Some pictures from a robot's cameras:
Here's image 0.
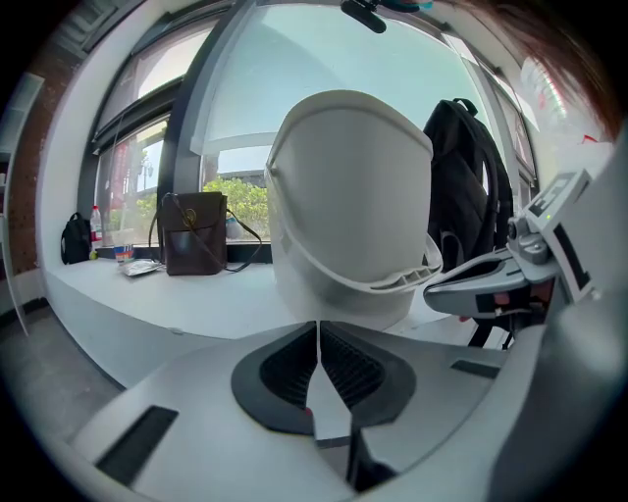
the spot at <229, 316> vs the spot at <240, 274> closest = spot at <229, 316>
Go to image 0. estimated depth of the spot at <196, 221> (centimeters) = 27.5
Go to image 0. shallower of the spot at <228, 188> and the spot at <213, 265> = spot at <213, 265>
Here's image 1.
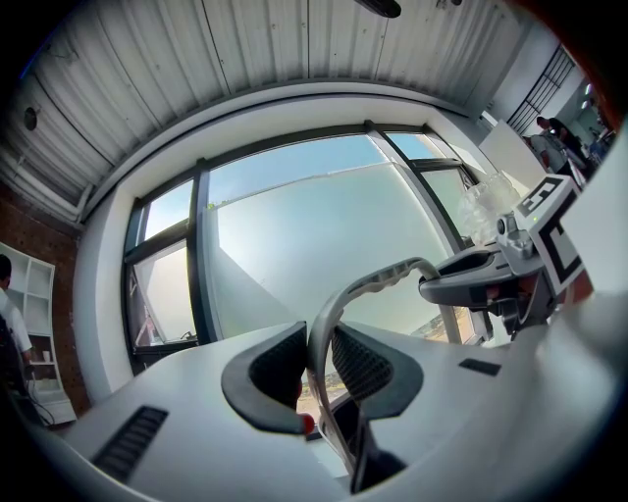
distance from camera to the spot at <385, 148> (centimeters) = 111.0
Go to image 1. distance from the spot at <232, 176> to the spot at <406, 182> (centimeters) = 143.0
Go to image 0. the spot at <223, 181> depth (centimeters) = 41.9
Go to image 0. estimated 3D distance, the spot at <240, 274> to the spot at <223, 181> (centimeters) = 33.5
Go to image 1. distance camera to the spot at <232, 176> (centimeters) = 105.3
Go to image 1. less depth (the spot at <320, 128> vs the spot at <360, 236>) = spot at <360, 236>
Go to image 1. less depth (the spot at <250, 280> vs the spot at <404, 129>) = spot at <250, 280>
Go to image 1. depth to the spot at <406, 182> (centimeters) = 105.2
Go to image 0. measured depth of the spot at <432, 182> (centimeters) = 28.9
